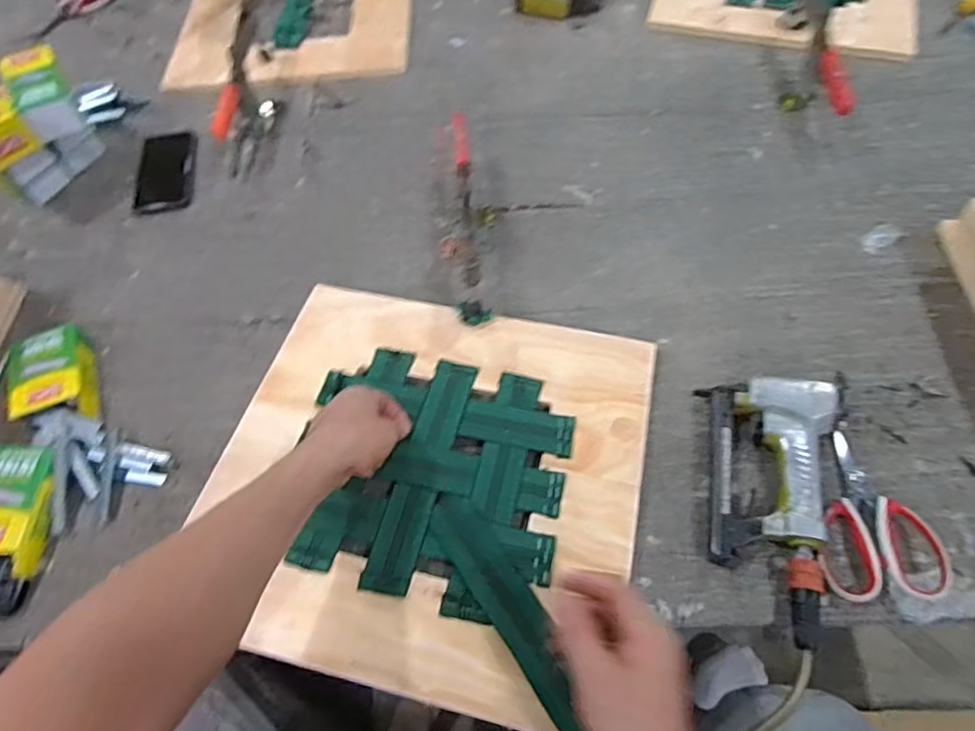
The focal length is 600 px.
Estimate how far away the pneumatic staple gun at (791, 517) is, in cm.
57.3
